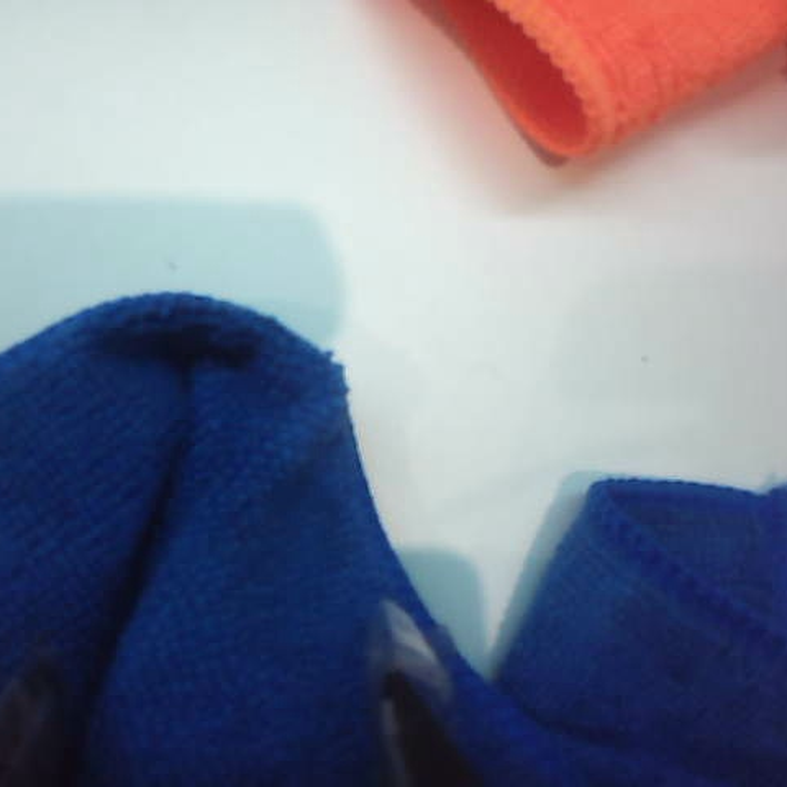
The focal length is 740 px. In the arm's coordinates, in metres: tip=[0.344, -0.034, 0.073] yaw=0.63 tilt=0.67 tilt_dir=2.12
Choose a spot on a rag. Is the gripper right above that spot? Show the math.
Rag: at (161, 556)
Spot straight below the gripper: (215, 686)
Gap right in the picture ≈ -0.008 m
Gap up in the picture ≈ 0.016 m
Picture right, in the arm's axes = (cos(yaw), sin(yaw)) = (cos(0.63), sin(0.63)) = (0.808, 0.589)
Picture up, in the arm's axes = (-sin(yaw), cos(yaw)) = (-0.589, 0.808)
Move = gap right · picture right + gap up · picture up = -0.008 · (0.808, 0.589) + 0.016 · (-0.589, 0.808) = (-0.016, 0.008) m
New position = tip + move = (0.344, -0.034) + (-0.016, 0.008) = (0.328, -0.026) m
Distance to move = √((-0.016)² + 0.008²) = 0.018 m
Lined up (within 0.02 m)? 0.018 < 0.02, so yes
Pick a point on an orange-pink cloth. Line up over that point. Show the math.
Orange-pink cloth: at (602, 66)
Spot straight below the gripper: (215, 686)
Gap right in the picture ≈ 0.060 m
Gap up in the picture ≈ 0.098 m
Picture right, in the arm's axes = (cos(yaw), sin(yaw)) = (cos(0.63), sin(0.63)) = (0.808, 0.589)
Picture up, in the arm's axes = (-sin(yaw), cos(yaw)) = (-0.589, 0.808)
Move = gap right · picture right + gap up · picture up = 0.060 · (0.808, 0.589) + 0.098 · (-0.589, 0.808) = (-0.009, 0.115) m
New position = tip + move = (0.344, -0.034) + (-0.009, 0.115) = (0.335, 0.081) m
Distance to move = √((-0.009)² + 0.115²) = 0.115 m
Lined up already (within 0.02 m)? 0.115 ≥ 0.02, so no
